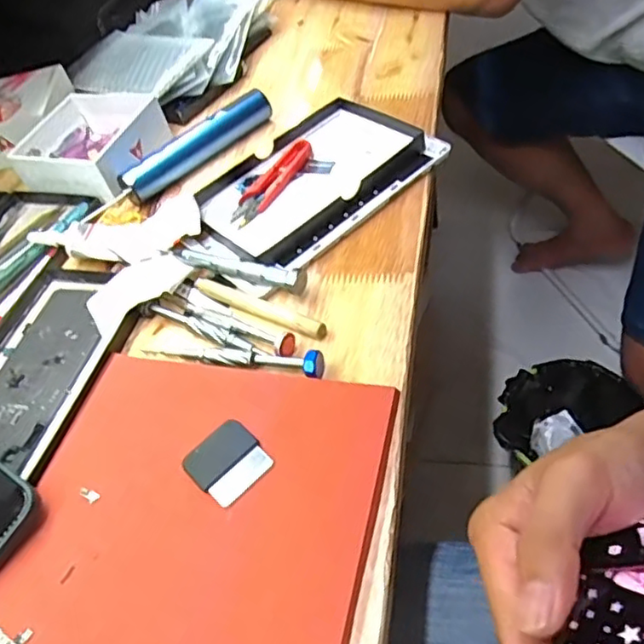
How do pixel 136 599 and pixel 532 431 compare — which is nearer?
pixel 136 599

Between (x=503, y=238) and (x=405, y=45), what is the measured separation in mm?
797

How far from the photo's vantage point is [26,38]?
65.6 cm

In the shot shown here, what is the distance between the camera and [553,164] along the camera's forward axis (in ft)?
3.475

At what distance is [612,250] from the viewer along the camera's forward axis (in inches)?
46.46

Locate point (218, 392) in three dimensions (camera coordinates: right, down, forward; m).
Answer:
(-0.063, 0.043, 0.370)

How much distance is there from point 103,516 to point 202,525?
57mm

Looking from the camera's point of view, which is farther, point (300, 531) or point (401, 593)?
point (401, 593)

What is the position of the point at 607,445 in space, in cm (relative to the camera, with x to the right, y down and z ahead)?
(11.8, 5.1, 25.1)

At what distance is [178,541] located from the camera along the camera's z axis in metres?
0.318

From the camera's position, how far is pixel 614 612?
0.221 metres

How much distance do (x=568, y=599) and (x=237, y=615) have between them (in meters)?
0.157

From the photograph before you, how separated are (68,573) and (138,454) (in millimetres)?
70

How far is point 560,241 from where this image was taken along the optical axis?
3.936 feet

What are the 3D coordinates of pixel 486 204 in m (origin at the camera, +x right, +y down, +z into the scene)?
(0.358, -0.256, 1.326)

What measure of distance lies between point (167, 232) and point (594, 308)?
980 millimetres

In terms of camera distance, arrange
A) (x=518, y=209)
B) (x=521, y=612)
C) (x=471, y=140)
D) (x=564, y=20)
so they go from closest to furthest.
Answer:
(x=521, y=612)
(x=564, y=20)
(x=471, y=140)
(x=518, y=209)

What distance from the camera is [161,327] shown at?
42.5 cm

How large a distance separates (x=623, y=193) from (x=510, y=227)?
0.903 feet

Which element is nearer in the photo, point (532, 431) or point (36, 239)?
point (36, 239)

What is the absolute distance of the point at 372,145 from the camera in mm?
504

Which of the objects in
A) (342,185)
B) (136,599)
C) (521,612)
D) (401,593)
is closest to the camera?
(521,612)

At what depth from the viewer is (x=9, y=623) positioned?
12.00 inches
